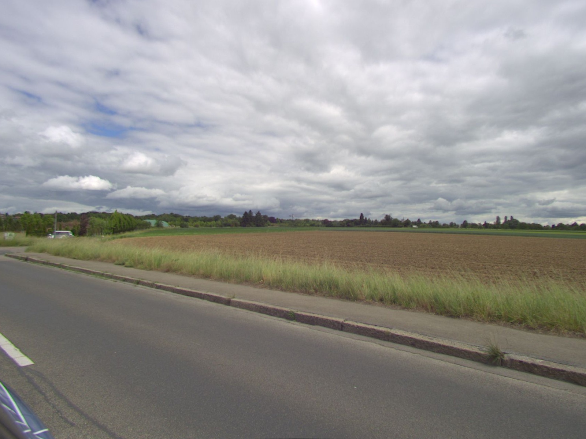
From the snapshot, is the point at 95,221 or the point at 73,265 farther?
the point at 95,221

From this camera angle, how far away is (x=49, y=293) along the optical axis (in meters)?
8.83

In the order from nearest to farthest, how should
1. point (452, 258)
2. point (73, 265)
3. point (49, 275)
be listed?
1. point (49, 275)
2. point (73, 265)
3. point (452, 258)

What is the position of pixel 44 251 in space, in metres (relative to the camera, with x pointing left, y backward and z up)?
(15.71, -23.50, -1.98)

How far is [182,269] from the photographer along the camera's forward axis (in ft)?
41.0

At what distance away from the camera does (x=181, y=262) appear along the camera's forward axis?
42.3 ft

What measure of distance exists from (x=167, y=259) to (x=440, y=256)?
27.9 metres

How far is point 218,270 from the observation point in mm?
10948

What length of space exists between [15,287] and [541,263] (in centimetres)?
3230

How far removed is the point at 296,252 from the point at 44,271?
2474 cm

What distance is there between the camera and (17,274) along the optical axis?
1273 cm

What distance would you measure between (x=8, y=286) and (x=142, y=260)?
4885 millimetres

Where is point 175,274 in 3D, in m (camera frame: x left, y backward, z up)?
(3.92, -12.28, -1.78)

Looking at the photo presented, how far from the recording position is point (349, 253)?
121ft

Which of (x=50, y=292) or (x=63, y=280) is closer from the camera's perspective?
(x=50, y=292)

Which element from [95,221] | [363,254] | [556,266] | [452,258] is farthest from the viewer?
[95,221]

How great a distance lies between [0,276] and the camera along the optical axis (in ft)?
40.1

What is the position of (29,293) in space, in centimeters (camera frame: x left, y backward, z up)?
(618, -873, -170)

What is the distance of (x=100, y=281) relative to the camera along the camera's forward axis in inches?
443

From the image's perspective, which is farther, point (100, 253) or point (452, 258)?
point (452, 258)

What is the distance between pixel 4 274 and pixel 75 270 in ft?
6.78

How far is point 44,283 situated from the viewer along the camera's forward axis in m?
10.7

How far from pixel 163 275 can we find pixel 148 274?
25.6 inches
